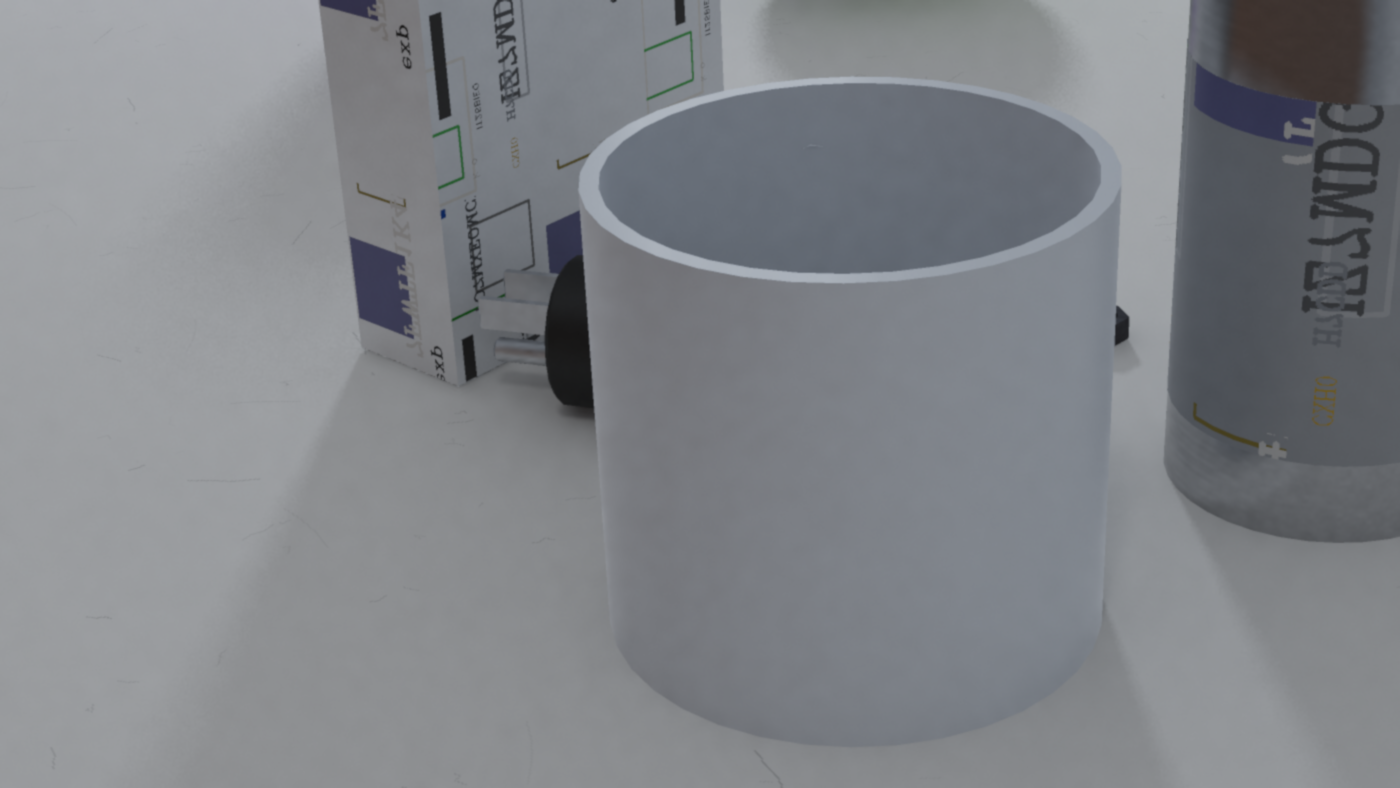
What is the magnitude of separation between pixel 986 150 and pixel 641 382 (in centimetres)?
7.9

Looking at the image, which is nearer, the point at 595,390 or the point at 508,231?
the point at 595,390

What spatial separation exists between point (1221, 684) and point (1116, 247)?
0.072 metres

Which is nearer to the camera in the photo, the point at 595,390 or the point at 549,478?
the point at 595,390

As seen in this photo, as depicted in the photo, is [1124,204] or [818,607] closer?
[818,607]

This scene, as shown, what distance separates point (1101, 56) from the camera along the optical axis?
613 millimetres

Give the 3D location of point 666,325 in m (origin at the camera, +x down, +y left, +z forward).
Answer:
(-0.010, 0.005, 0.325)

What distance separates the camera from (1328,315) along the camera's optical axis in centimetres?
37.2

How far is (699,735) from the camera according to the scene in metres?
0.350

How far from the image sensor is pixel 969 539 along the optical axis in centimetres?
33.2

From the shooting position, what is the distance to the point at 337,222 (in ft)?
1.755

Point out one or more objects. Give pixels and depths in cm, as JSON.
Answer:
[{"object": "mug", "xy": [857, 416], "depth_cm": 32.0}]

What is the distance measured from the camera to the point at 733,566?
0.337m

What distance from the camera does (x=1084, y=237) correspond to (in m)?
0.324

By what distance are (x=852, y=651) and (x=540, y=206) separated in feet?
0.503

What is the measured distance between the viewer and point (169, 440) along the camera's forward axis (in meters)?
0.443

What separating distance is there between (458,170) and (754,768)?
0.488 ft

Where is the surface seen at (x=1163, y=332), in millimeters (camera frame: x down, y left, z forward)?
(-13, -94, 465)
